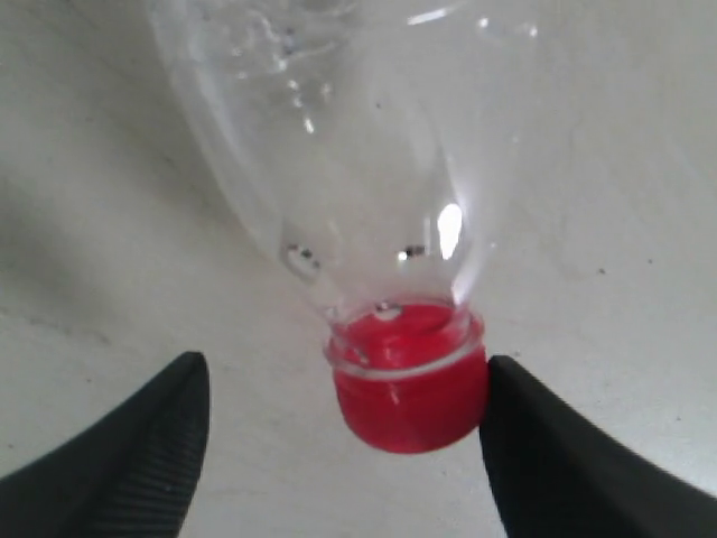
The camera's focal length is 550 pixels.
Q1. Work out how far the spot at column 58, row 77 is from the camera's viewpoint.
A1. 112 millimeters

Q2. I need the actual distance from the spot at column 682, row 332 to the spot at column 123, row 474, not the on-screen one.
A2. 168 millimeters

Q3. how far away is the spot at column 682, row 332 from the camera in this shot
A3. 176 millimeters

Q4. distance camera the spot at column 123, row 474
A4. 76 millimeters

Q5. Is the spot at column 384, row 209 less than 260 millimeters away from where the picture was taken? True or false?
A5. true

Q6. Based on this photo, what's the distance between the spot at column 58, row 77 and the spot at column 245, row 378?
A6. 79 millimeters

